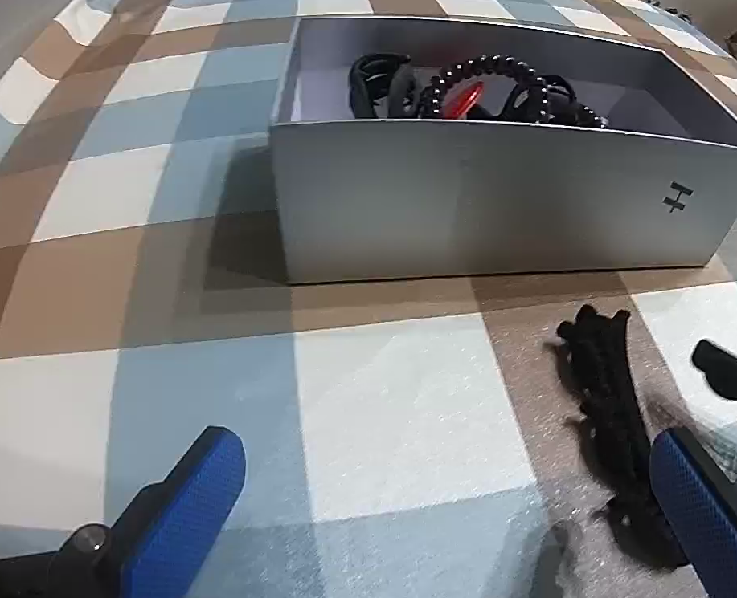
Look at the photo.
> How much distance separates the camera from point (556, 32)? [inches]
7.5 in
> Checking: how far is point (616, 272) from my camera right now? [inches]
7.2 in
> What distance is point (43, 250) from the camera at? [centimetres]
18.8 cm
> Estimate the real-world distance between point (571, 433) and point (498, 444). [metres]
0.024 m
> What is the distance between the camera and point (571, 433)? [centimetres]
13.9 cm
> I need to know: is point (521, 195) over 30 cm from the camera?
no
